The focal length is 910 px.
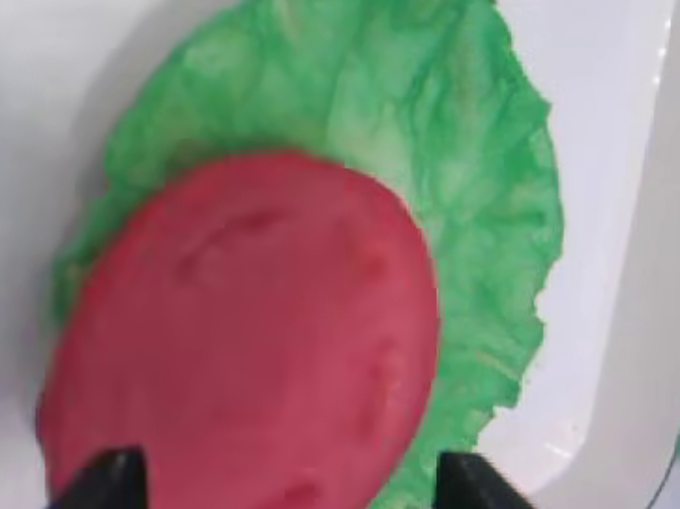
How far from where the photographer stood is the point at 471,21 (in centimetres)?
17.4

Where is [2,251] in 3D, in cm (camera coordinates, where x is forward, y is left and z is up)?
(15.3, 5.7, 0.0)

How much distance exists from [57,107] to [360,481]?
8.2 centimetres

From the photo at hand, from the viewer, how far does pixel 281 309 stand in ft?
0.473

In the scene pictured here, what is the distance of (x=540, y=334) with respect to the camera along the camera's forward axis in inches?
8.46

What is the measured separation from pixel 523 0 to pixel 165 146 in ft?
0.346

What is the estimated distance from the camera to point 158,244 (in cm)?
13.9

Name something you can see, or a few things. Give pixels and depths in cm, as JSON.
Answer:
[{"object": "tomato slice", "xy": [248, 373], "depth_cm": 14.3}]

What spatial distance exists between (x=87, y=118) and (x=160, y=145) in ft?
0.064

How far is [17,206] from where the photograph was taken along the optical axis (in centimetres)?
15.2

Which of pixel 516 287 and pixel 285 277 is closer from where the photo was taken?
pixel 285 277

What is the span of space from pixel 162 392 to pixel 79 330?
0.016 meters

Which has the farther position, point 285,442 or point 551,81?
point 551,81

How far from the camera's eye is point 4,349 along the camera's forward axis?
0.522 feet

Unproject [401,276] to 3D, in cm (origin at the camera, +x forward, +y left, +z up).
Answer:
(15.6, -1.0, -0.4)

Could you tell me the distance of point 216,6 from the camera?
0.537 feet

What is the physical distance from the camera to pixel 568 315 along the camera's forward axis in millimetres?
265

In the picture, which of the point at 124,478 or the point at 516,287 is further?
the point at 516,287
